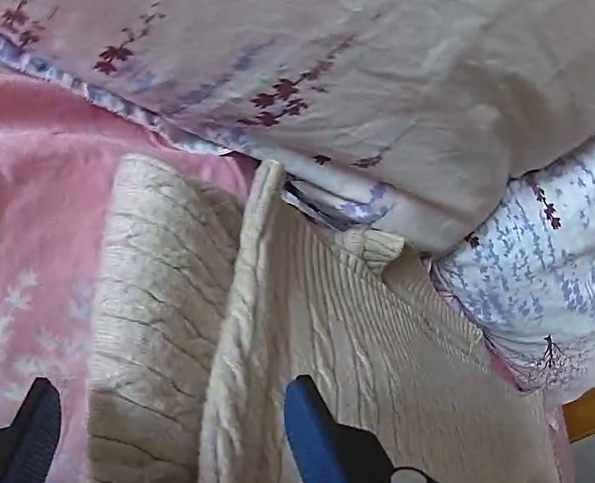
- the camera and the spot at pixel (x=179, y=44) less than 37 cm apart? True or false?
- true
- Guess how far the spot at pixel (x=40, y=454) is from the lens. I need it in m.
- 0.081 m
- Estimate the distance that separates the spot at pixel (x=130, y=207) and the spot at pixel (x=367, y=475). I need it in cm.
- 11.2 cm
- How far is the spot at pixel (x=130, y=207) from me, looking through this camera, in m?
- 0.154 m
